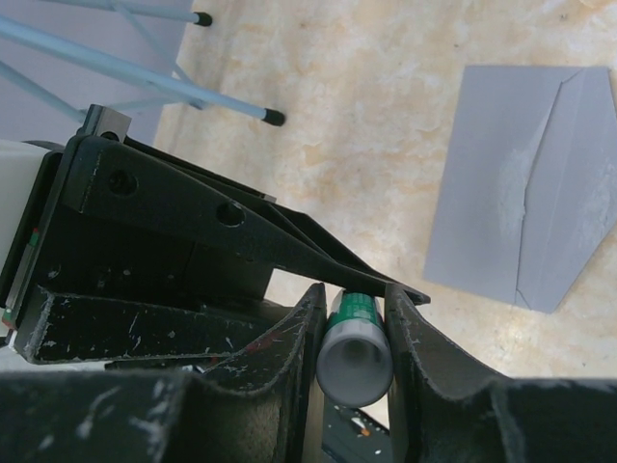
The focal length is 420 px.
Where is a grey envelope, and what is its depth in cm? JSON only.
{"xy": [535, 188], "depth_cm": 37.8}
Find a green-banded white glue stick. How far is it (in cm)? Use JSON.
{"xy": [353, 368], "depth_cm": 11.2}
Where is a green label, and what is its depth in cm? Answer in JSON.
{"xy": [356, 308], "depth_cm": 13.4}
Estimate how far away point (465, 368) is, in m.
0.075
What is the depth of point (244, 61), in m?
0.578
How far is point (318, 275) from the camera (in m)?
0.149
